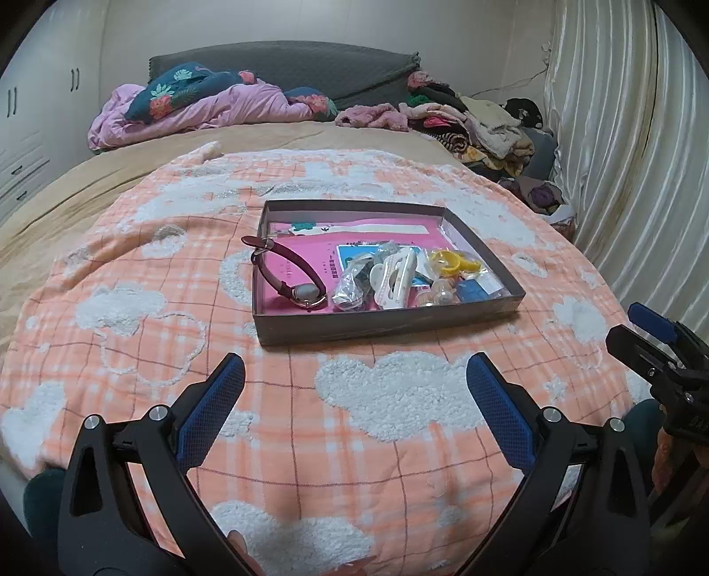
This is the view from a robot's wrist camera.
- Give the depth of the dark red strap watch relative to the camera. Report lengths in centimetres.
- 27.2 centimetres
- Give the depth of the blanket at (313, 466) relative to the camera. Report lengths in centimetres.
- 16.2 centimetres
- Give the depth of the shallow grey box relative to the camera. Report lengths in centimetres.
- 21.9 centimetres
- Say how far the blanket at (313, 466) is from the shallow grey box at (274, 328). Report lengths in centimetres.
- 11.6 centimetres
